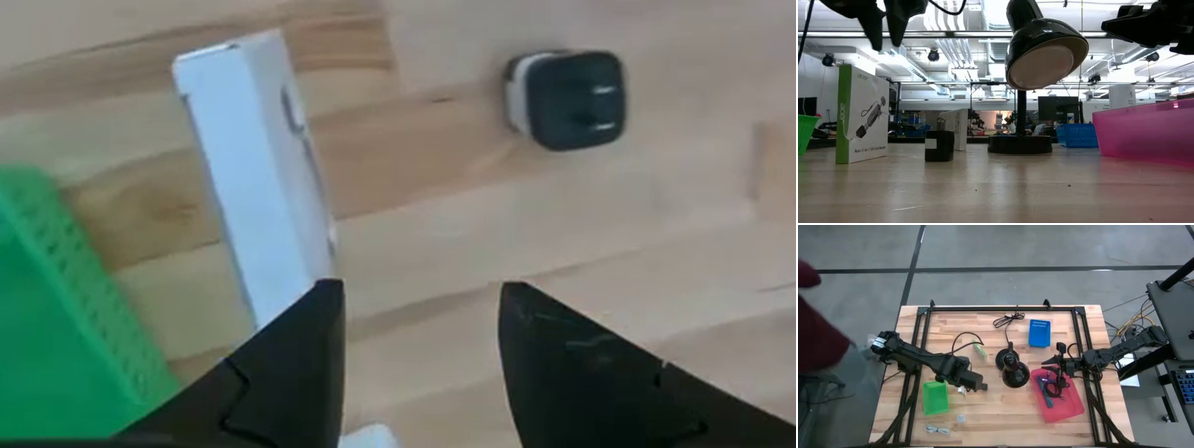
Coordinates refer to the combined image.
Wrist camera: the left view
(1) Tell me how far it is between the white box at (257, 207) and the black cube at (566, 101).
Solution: The segment joining the white box at (257, 207) and the black cube at (566, 101) has a length of 12.2 centimeters.
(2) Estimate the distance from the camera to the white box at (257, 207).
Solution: The white box at (257, 207) is at a depth of 14.0 centimeters.
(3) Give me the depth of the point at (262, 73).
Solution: The point at (262, 73) appears at a camera distance of 14.2 centimeters.
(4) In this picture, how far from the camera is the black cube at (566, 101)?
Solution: Measured from the camera, the black cube at (566, 101) is 21.7 centimeters away.
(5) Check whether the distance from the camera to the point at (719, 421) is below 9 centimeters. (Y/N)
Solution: Y
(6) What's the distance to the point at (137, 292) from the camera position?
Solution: From the viewpoint of this photo, the point at (137, 292) is 25.9 centimeters away.
